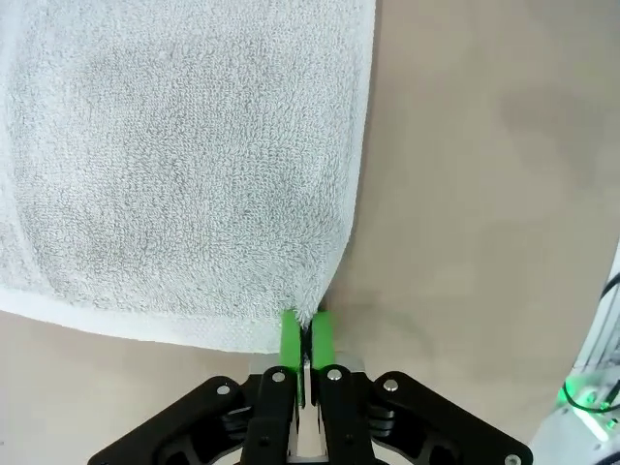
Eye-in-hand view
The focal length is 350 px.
For the spot at pixel (203, 377) versus the spot at pixel (546, 119), closer to the camera is the spot at pixel (546, 119).
The spot at pixel (234, 95) sits 126 mm from the camera.
The depth of the spot at pixel (431, 286) is 151 mm.
In this image, the depth of the spot at pixel (482, 387) is roughly 171 mm.
Going straight from the spot at pixel (546, 119) to the spot at pixel (41, 425) covers 390 mm.
A straight line from the spot at pixel (251, 115) to the spot at pixel (431, 286) would be 106 mm long.
